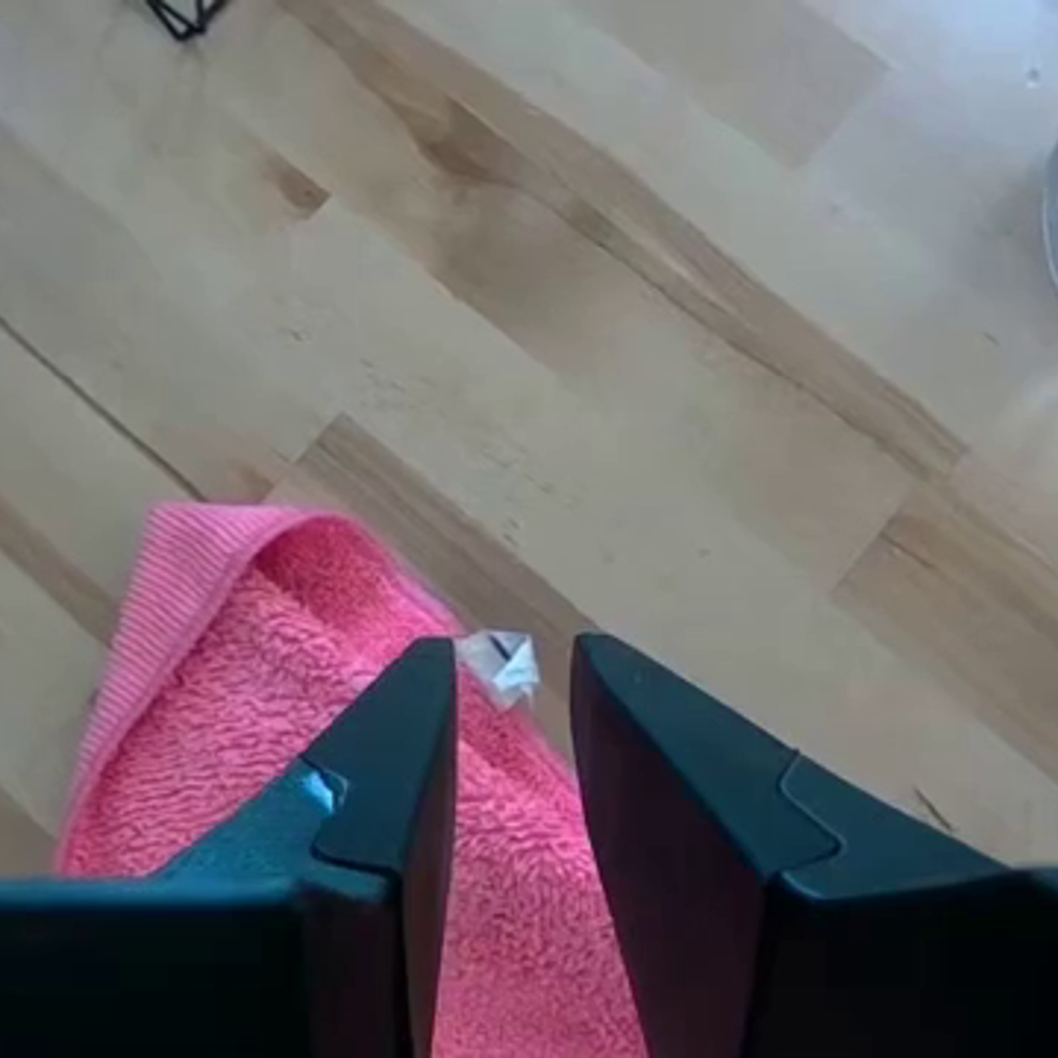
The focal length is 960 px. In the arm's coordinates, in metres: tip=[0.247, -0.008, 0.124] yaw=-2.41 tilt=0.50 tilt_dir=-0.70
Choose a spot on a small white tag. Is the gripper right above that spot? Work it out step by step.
Small white tag: pixel (504, 662)
Where the gripper would land: (527, 671)
Error right in the image ≈ -0.006 m
Error up in the image ≈ 0.001 m
Image right, in the arm's axes = (cos(yaw), sin(yaw)) = (cos(-2.41), sin(-2.41)) = (-0.744, -0.668)
Image up, in the arm's axes = (-sin(yaw), cos(yaw)) = (0.668, -0.744)
Move = error right × image right + error up × image up = -0.006 × (-0.744, -0.668) + 0.001 × (0.668, -0.744) = (0.005, 0.003) m
Goal = tip + move = (0.247, -0.008) + (0.005, 0.003) = (0.252, -0.005) m
Distance to move = √(0.005² + 0.003²) = 0.006 m
Lined up (within 0.02 m)? 0.006 < 0.02, so yes
